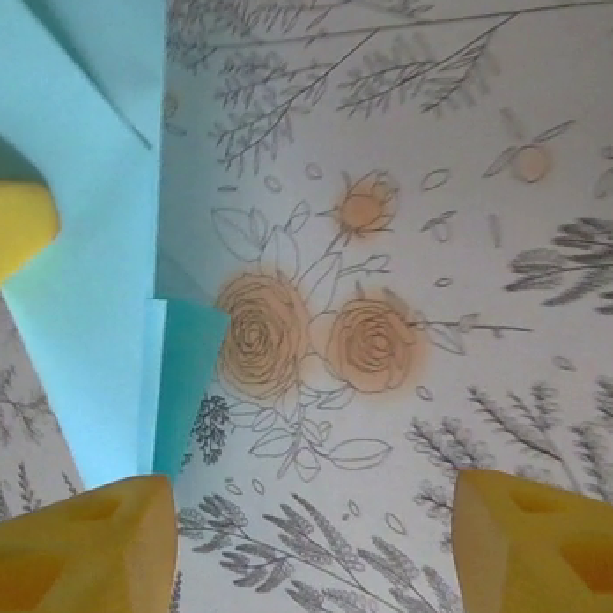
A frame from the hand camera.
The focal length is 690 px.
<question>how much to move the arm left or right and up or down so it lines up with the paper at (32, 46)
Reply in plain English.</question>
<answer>The horizontal and vertical correction to target the paper at (32, 46) is 2.8 inches to the left and 1.7 inches up.</answer>
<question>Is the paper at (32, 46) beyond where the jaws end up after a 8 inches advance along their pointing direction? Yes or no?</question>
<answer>No</answer>
